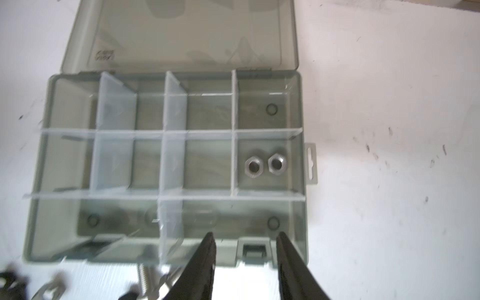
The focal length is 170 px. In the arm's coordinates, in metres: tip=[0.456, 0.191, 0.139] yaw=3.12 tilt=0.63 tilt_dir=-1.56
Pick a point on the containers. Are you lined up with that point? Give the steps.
Containers: pixel (207, 160)
Spot straight below the gripper: (244, 208)
Offset right in the image ≈ -0.050 m
Offset up in the image ≈ 0.057 m
Image right, in the arm's axes = (cos(yaw), sin(yaw)) = (cos(3.12), sin(3.12)) = (-1.000, 0.022)
Image up, in the arm's axes = (-sin(yaw), cos(yaw)) = (-0.022, -1.000)
Move = offset right · image right + offset up · image up = -0.050 · (-1.000, 0.022) + 0.057 · (-0.022, -1.000) = (0.049, -0.058) m
New position = tip + move = (0.456, 0.191) + (0.049, -0.058) = (0.505, 0.133) m
Distance to move = √(0.049² + (-0.058)²) = 0.076 m
Lined up (within 0.02 m)? 0.076 ≥ 0.02, so no
